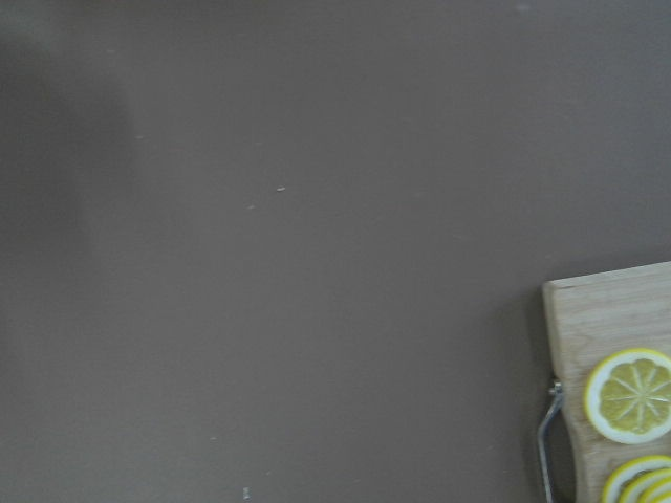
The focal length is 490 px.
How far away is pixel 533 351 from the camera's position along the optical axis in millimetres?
306

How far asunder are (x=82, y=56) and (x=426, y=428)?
1.031 ft

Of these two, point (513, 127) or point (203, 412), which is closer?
point (513, 127)

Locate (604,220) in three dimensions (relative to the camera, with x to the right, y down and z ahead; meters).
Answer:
(0.161, -0.020, 0.292)

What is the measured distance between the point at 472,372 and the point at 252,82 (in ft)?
0.736

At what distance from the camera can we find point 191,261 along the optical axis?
1.008 feet

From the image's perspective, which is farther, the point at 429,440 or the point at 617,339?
the point at 429,440

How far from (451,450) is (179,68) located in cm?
29.3

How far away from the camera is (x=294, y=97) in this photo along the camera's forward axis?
0.289m

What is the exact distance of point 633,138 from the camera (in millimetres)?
285

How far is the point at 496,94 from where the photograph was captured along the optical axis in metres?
0.284

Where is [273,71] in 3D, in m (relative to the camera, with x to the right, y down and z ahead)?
(-0.037, -0.108, 0.288)

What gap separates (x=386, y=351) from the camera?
0.310m

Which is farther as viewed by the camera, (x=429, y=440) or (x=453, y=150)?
(x=429, y=440)

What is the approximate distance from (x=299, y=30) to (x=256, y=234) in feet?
0.402

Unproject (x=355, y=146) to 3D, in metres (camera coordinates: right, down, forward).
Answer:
(0.012, -0.065, 0.292)

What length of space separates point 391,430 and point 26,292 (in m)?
0.253

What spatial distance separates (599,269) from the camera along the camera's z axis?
296 mm

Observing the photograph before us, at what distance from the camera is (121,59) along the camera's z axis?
11.45 inches

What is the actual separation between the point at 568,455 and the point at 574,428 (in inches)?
1.12

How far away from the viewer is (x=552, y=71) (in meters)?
0.281
